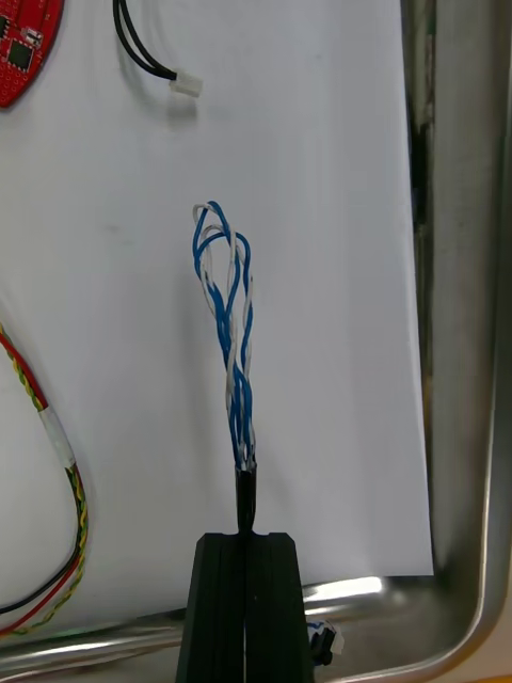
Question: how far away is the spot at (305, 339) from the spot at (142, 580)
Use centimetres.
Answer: 12.0 cm

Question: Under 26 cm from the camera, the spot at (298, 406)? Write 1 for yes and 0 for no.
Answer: 1

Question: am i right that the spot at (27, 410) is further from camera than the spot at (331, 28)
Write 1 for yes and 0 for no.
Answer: 1

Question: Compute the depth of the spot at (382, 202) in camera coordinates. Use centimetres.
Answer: 13.9 cm

